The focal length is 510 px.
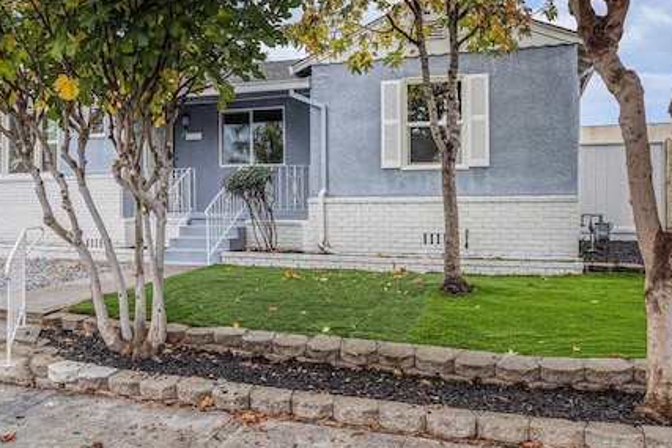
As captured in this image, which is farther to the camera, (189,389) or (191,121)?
(191,121)

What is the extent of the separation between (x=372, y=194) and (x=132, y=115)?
553 cm

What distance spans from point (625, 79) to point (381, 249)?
19.7 feet

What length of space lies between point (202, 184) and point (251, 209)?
264 cm

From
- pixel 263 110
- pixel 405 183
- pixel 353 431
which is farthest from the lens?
pixel 263 110

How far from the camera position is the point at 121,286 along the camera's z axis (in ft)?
15.0

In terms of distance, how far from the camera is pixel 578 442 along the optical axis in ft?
10.2

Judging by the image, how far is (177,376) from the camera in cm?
404

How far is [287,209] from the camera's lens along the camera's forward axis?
10559 millimetres

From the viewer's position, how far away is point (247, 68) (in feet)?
14.3

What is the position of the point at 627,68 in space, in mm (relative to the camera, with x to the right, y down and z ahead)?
(1910, -1028, 3403)

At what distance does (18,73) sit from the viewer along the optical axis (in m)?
3.98

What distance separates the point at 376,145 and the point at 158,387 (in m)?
6.31

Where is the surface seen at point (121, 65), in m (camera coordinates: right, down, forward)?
(-1.57, -1.17, 3.66)

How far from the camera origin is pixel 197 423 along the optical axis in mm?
3466

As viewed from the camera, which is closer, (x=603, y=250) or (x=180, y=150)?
(x=603, y=250)

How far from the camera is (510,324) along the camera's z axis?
4.91 m

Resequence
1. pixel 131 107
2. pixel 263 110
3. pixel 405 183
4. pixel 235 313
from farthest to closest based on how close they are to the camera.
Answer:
pixel 263 110 > pixel 405 183 > pixel 235 313 > pixel 131 107

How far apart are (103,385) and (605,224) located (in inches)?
325

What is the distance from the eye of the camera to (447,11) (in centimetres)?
606

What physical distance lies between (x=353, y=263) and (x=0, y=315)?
188 inches

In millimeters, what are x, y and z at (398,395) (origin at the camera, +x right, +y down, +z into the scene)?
(446, 1225, 3705)

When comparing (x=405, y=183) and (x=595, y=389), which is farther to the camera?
(x=405, y=183)
